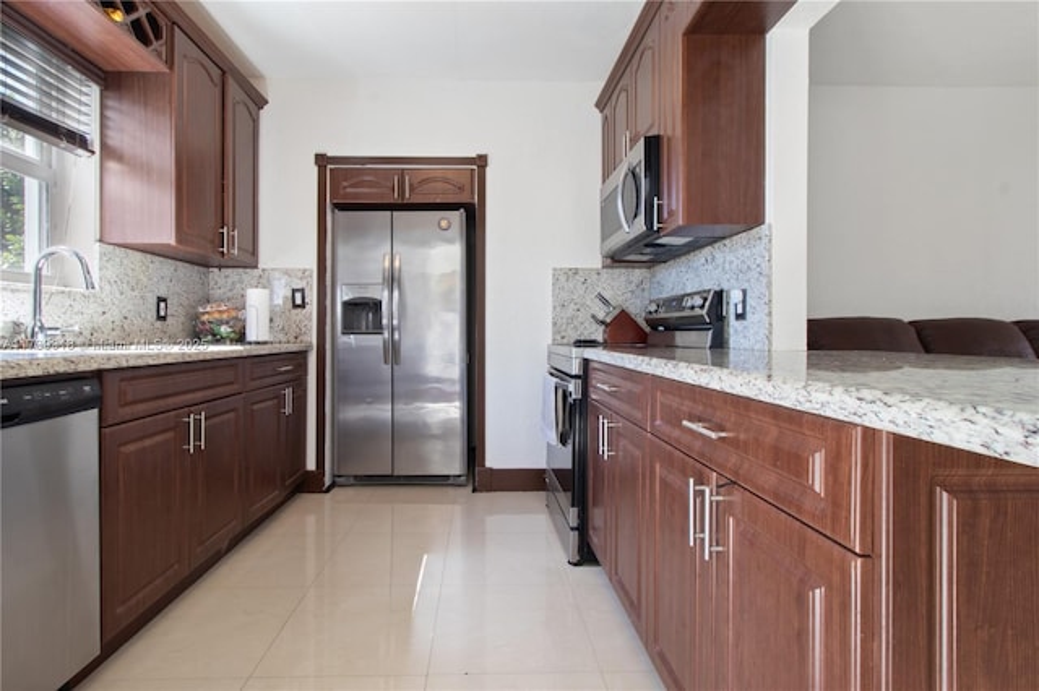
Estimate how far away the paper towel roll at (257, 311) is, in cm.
310.2
